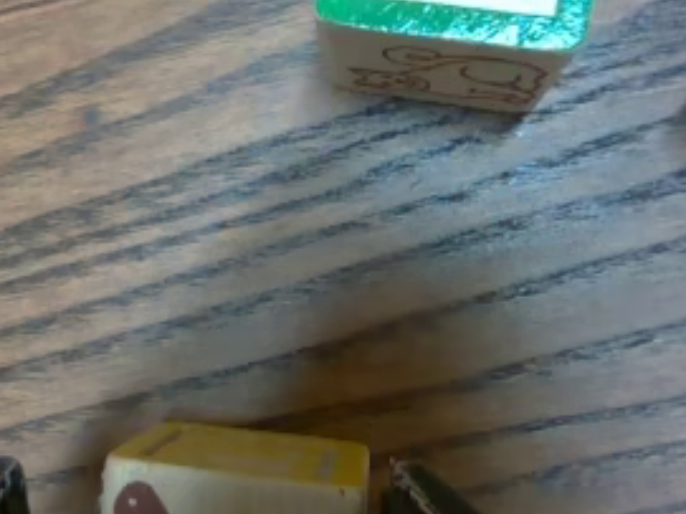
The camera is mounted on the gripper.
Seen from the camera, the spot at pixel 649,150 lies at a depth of 0.121 meters.
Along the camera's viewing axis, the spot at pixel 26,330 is 0.124 meters out.
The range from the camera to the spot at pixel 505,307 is 0.121 meters.
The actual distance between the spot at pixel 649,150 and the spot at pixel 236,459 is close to 0.071 meters.
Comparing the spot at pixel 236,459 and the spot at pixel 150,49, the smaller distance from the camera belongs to the spot at pixel 236,459.
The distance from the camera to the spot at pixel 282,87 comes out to 0.124 meters.
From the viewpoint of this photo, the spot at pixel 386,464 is 0.120 meters away.
